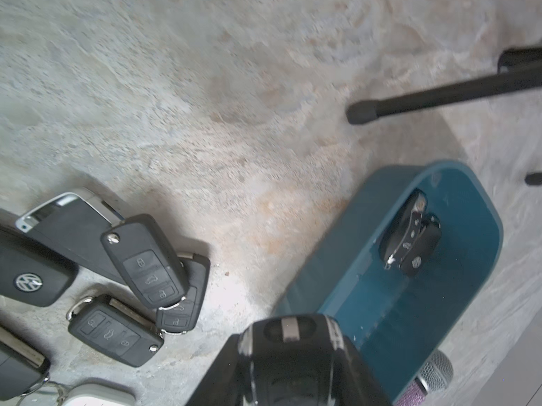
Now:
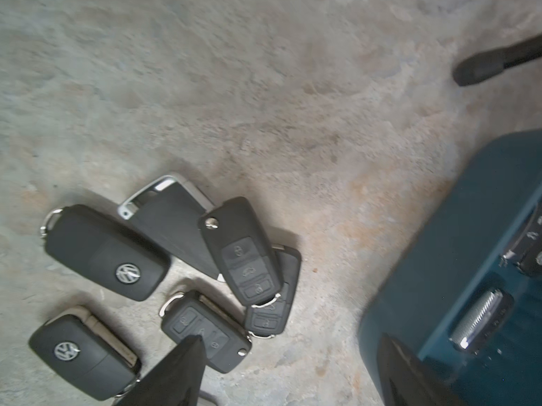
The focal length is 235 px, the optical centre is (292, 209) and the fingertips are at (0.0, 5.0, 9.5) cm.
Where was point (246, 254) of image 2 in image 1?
[149, 265]
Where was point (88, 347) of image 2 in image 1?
out of view
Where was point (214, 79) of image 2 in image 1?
[119, 103]
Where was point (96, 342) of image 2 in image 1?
out of view
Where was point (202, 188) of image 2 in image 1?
[110, 202]
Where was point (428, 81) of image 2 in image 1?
[325, 117]
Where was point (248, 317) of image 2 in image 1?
[158, 317]
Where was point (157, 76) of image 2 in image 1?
[58, 97]
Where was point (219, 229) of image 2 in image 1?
[120, 244]
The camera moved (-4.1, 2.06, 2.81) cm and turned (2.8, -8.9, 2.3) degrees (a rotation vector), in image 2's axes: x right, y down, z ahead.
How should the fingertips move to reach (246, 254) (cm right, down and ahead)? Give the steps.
Match in image 1: (149, 265)
Lens distortion: small
Without the rotation = (149, 265) rotated by (-2.8, 8.9, -2.3) degrees = (196, 277)
Disparity in x = 196 − 246 = -50 px
Pixels from centre = 196 − 292 = -96 px
Depth = (focal length × move right − pixels from centre × move ahead) ÷ disparity = (235 × (-4.1) − (-96) × 2.81) ÷ (-50) = (-963.5 − (-269.76)) ÷ (-50) = -693.74 ÷ (-50) = 13.9 cm
Right of the camera ≈ -2.7 cm
Down from the camera ≈ 2.5 cm
From the fingertips = (right, down, depth) − fingertips = (-2.7, 2.5, 13.9) − (0.0, 5.0, 9.5) = (-2.7, -2.5, 4.4) cm
Between the fingers? no
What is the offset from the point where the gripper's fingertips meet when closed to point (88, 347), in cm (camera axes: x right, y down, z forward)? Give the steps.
Match in image 1: out of view, so can't triangulate
Depth by eye ≈ 14.4 cm
Right of the camera ≈ -12.5 cm
Down from the camera ≈ 7.9 cm
From the fingertips = (right, down, depth) − fingertips = (-12.5, 7.9, 14.4) − (0.0, 5.0, 9.5) = (-12.5, 2.9, 4.9) cm
Between the fingers? no
